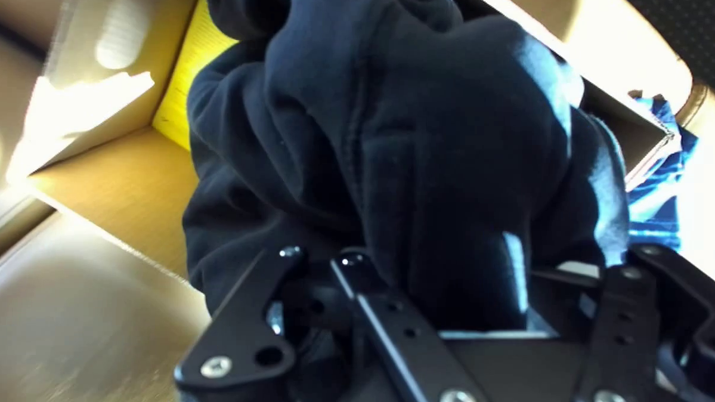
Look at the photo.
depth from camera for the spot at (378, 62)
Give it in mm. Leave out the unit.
106
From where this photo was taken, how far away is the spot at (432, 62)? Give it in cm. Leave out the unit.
10.5
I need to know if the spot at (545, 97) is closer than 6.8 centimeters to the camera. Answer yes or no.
no
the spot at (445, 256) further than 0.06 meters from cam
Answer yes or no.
yes
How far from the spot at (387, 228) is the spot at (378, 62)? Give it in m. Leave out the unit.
0.041
